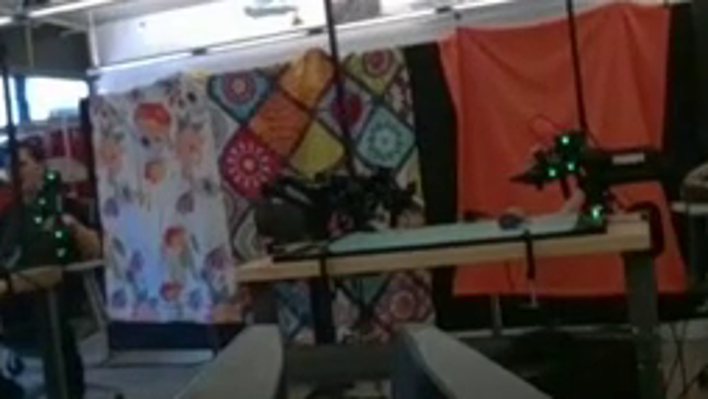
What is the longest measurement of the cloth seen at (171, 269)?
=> 1.34 metres
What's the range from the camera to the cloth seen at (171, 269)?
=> 5.28 metres
